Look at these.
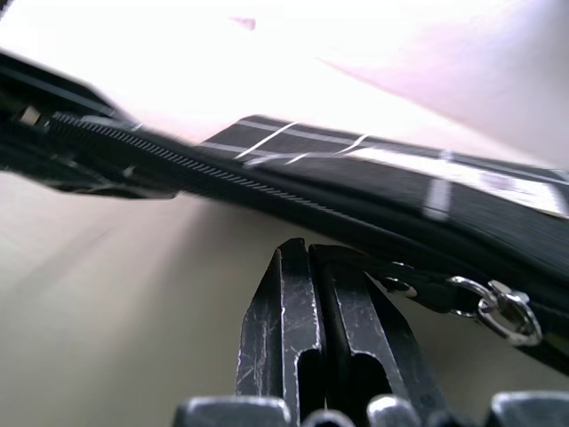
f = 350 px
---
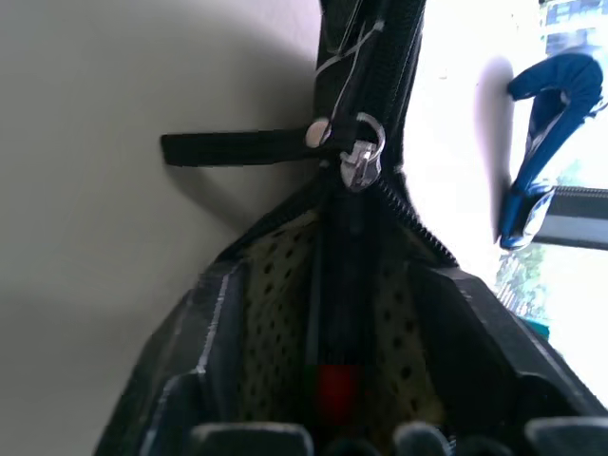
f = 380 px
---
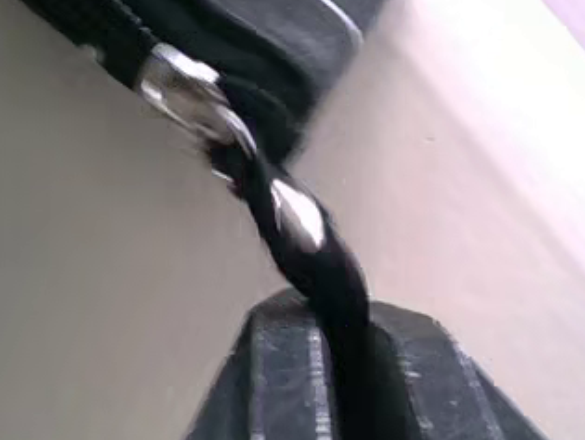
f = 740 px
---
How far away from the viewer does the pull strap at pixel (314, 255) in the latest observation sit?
Close to 3.3 inches.
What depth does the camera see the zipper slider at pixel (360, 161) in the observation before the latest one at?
About 3.2 inches.
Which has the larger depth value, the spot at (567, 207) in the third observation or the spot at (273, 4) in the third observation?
The more distant is the spot at (567, 207) in the third observation.
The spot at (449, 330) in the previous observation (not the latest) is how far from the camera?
2.8 inches.
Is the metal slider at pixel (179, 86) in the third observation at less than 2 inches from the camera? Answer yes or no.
no
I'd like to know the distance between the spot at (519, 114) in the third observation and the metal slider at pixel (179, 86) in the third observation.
Close to 4.7 inches.
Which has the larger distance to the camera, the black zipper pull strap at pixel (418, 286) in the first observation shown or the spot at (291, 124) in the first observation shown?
The spot at (291, 124) in the first observation shown sits farther back.
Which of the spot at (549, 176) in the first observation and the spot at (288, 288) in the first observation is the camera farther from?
The spot at (549, 176) in the first observation, by depth.
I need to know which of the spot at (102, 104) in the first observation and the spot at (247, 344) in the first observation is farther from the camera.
It's the spot at (102, 104) in the first observation.
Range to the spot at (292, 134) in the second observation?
It's roughly 3.9 inches from the lens.
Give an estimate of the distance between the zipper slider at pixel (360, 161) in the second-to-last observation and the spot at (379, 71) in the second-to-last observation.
About 0.8 inches apart.
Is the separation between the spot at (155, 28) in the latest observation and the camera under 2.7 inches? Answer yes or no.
no
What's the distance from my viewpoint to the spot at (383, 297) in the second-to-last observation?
It's about 3.7 inches away.
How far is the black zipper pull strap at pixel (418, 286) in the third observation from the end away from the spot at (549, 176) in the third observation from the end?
About 2.1 inches apart.
